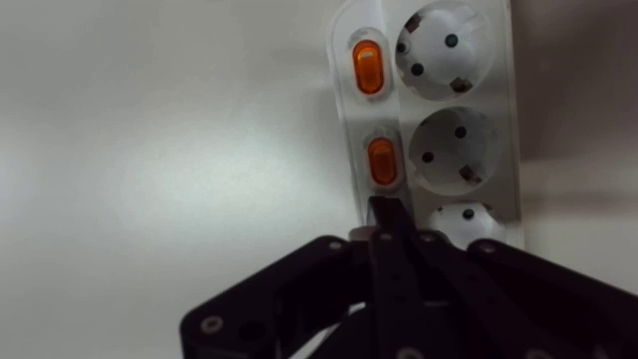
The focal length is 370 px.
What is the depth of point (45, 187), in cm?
23.0
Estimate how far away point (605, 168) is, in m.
0.201
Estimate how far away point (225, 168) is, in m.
0.217
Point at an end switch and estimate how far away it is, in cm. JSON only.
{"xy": [368, 68], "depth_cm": 15.6}
